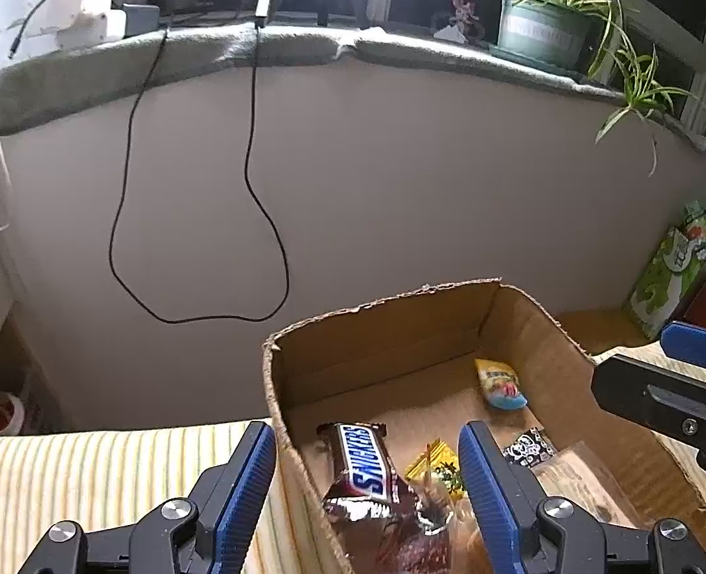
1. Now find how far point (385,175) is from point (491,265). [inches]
9.7 inches.
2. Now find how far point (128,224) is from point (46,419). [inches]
16.5 inches.
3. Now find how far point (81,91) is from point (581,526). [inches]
19.9 inches.
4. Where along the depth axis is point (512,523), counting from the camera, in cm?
6.8 centimetres.
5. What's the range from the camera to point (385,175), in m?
0.489 metres.
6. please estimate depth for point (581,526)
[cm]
6.1 centimetres.
